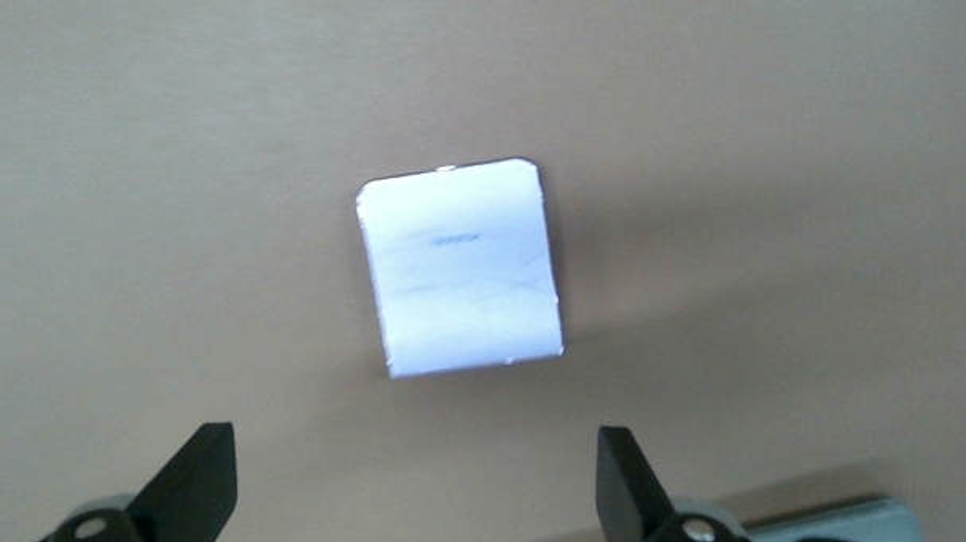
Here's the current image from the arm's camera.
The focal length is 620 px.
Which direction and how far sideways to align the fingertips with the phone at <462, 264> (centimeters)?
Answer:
It comes to 1.2 cm to the right.
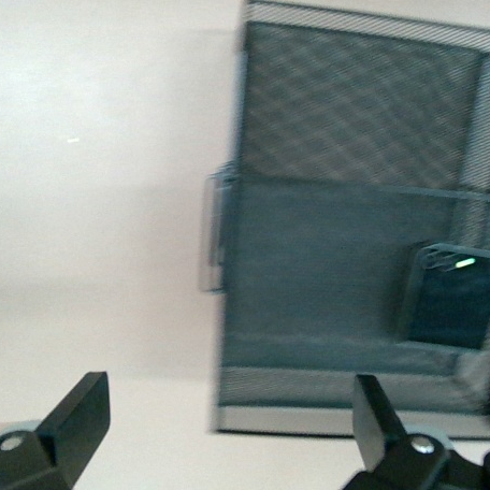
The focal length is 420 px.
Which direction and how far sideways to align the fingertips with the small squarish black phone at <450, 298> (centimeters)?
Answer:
It comes to 15.6 cm to the right.
